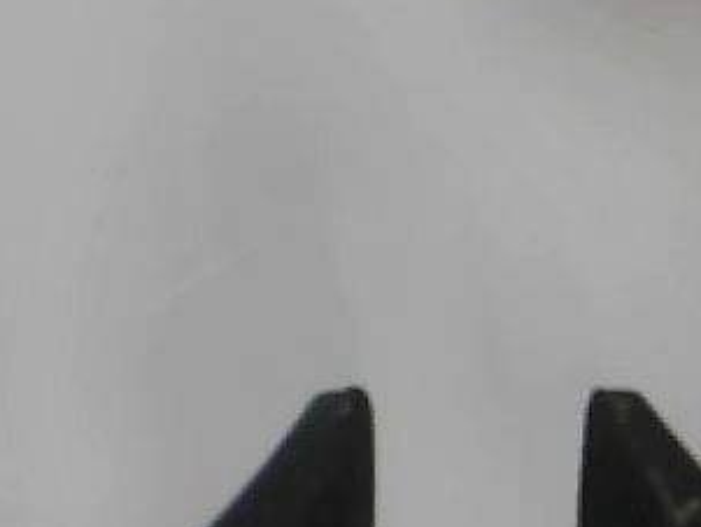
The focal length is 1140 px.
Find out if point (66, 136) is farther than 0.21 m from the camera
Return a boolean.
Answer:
True
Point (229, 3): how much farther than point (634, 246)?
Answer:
0.105 m.
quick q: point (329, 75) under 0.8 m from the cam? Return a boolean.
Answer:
True
